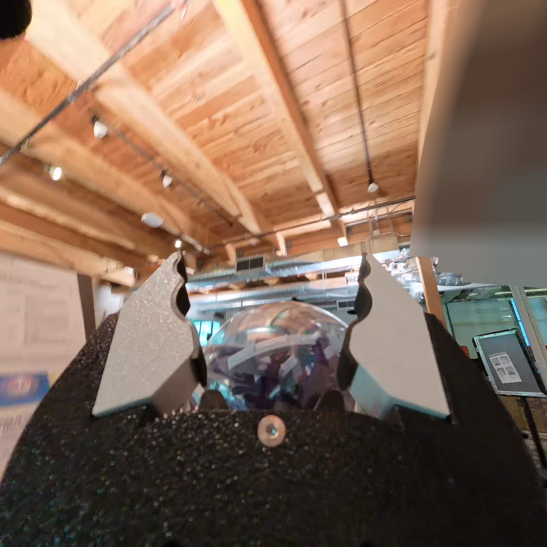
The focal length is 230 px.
Which one is more distant from the lens: the point at (83, 236) or the point at (146, 3)?
point at (83, 236)
Depth check: which is nearer the camera, the point at (226, 340) or the point at (138, 224)?
point at (226, 340)
Out of the point at (340, 78) and the point at (348, 159), which is closer in?
point at (340, 78)
Find the depth of the point at (19, 424). (Unit: centimetres) Digits only.
26
